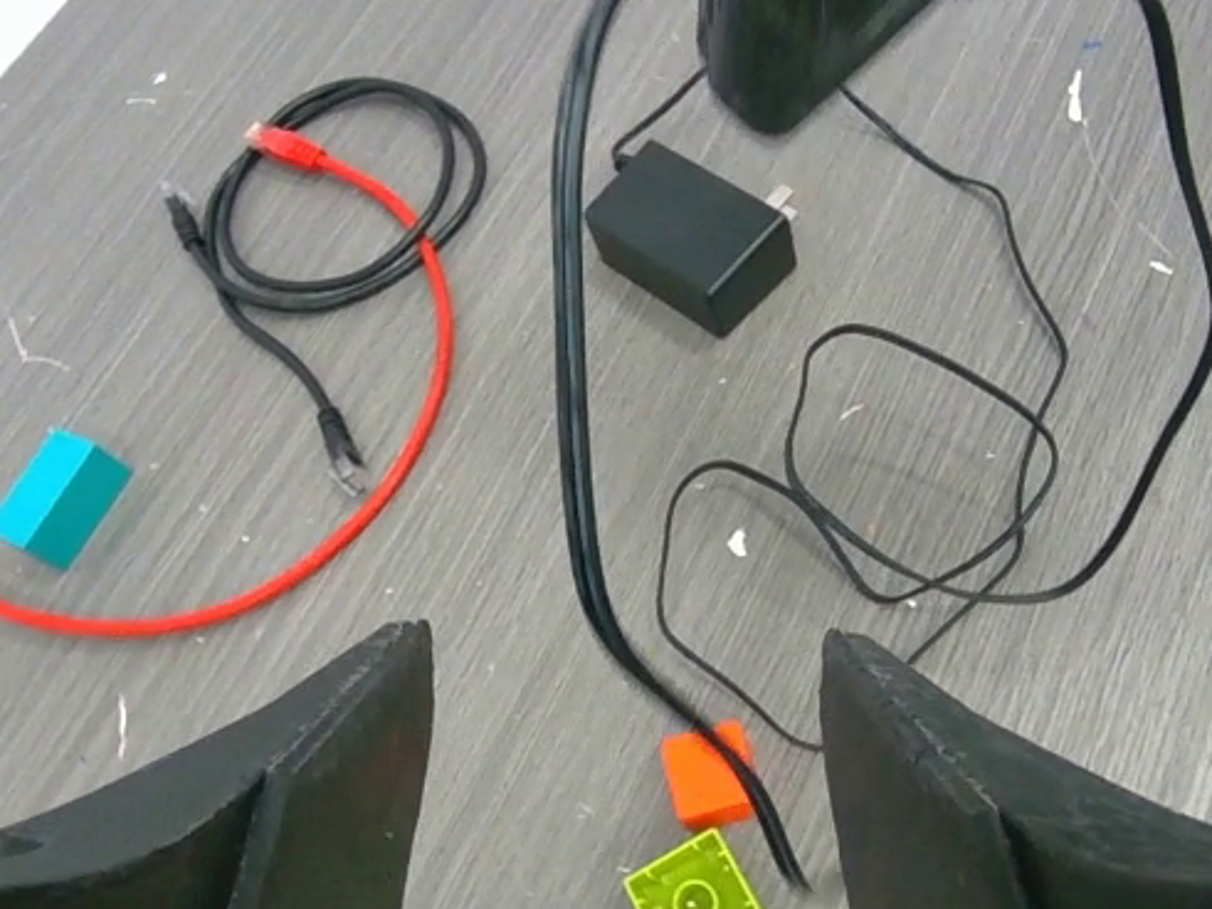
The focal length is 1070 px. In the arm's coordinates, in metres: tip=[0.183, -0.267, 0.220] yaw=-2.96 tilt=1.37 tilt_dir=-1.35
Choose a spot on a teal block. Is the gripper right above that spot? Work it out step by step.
Teal block: pixel (70, 485)
Spot straight below the gripper: (780, 890)
Gap right in the picture: about -0.270 m
Gap up in the picture: about 0.160 m
Picture right, in the arm's axes = (cos(yaw), sin(yaw)) = (cos(-2.96), sin(-2.96)) = (-0.984, -0.181)
Picture up, in the arm's axes = (-sin(yaw), cos(yaw)) = (0.181, -0.984)
Move = gap right * picture right + gap up * picture up = -0.270 * (-0.984, -0.181) + 0.160 * (0.181, -0.984) = (0.295, -0.109) m
New position = tip + move = (0.183, -0.267) + (0.295, -0.109) = (0.478, -0.376) m
Length of the move = sqrt(0.295^2 + (-0.109)^2) = 0.314 m
Lined up (within 0.02 m)? 0.314 >= 0.02, so no
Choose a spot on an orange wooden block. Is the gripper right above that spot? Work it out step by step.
Orange wooden block: pixel (709, 801)
Spot straight below the gripper: (780, 890)
Gap right in the picture: about -0.017 m
Gap up in the picture: about 0.022 m
Picture right, in the arm's axes = (cos(yaw), sin(yaw)) = (cos(-2.96), sin(-2.96)) = (-0.984, -0.181)
Picture up, in the arm's axes = (-sin(yaw), cos(yaw)) = (0.181, -0.984)
Move = gap right * picture right + gap up * picture up = -0.017 * (-0.984, -0.181) + 0.022 * (0.181, -0.984) = (0.021, -0.019) m
New position = tip + move = (0.183, -0.267) + (0.021, -0.019) = (0.204, -0.286) m
Length of the move = sqrt(0.021^2 + (-0.019)^2) = 0.028 m
Lined up (within 0.02 m)? 0.028 >= 0.02, so no
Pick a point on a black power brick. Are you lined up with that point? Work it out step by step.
Black power brick: pixel (689, 233)
Spot straight below the gripper: (780, 890)
Gap right in the picture: about -0.015 m
Gap up in the picture: about 0.229 m
Picture right, in the arm's axes = (cos(yaw), sin(yaw)) = (cos(-2.96), sin(-2.96)) = (-0.984, -0.181)
Picture up, in the arm's axes = (-sin(yaw), cos(yaw)) = (0.181, -0.984)
Move = gap right * picture right + gap up * picture up = -0.015 * (-0.984, -0.181) + 0.229 * (0.181, -0.984) = (0.056, -0.223) m
New position = tip + move = (0.183, -0.267) + (0.056, -0.223) = (0.239, -0.490) m
Length of the move = sqrt(0.056^2 + (-0.223)^2) = 0.230 m
Lined up (within 0.02 m)? 0.230 >= 0.02, so no
